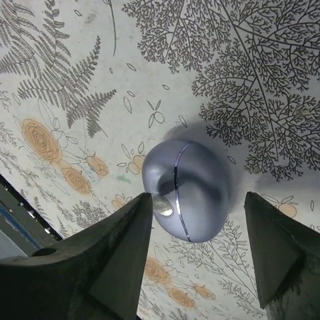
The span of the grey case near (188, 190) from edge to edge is 3.6 cm.
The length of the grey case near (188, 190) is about 6.0 cm.
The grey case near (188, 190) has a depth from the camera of 14.6 cm.
